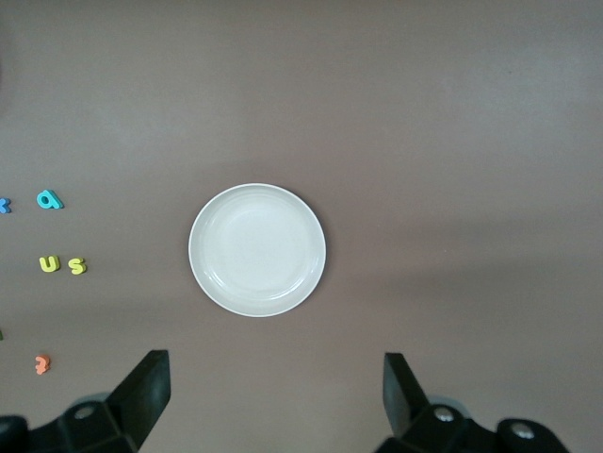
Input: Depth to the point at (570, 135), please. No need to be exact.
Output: 51 cm
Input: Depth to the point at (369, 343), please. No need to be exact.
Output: 58 cm
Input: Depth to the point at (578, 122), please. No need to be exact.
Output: 51 cm
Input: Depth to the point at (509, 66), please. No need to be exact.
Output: 50 cm
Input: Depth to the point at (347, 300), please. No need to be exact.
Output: 57 cm
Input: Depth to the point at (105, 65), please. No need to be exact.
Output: 51 cm
